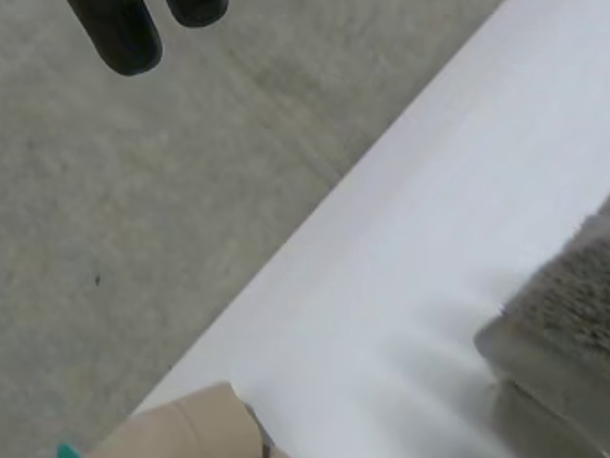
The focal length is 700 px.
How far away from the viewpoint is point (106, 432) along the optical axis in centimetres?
64.0

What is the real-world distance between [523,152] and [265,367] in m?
0.208

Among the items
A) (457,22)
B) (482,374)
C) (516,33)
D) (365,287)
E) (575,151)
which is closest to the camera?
(482,374)

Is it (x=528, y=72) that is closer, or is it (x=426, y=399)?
(x=426, y=399)

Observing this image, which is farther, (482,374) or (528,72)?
(528,72)

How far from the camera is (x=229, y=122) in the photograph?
64.5 cm

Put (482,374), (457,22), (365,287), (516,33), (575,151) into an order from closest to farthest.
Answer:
1. (482,374)
2. (575,151)
3. (365,287)
4. (516,33)
5. (457,22)

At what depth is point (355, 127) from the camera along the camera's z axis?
0.675m

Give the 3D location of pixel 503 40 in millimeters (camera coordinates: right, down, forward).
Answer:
(171, -163, 586)

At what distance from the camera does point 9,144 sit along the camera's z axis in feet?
1.976

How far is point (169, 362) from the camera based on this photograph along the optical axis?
25.56 inches

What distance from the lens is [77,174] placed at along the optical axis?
2.025 feet

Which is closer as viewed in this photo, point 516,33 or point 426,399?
point 426,399

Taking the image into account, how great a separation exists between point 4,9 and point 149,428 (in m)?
0.402

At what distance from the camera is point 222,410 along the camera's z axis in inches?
14.06

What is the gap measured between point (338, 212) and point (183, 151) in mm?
151

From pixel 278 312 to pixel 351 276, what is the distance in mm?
90

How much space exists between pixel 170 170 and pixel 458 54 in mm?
296

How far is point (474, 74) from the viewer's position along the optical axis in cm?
57.5

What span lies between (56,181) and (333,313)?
304 millimetres

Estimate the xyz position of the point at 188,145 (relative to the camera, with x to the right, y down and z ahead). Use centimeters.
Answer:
(-10.0, -7.4, 63.7)

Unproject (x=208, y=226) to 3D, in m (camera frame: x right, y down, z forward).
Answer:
(-0.085, -0.003, 0.648)

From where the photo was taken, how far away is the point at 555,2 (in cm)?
54.1
